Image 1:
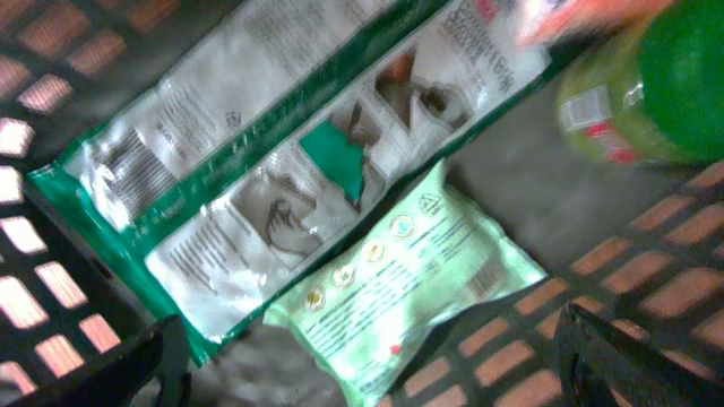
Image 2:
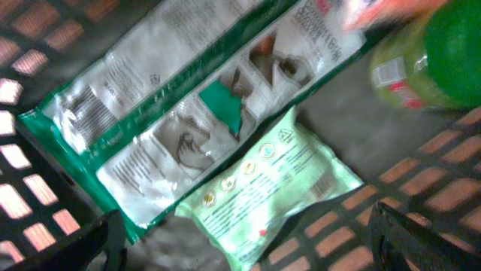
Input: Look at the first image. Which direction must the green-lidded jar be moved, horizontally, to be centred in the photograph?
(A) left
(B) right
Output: A
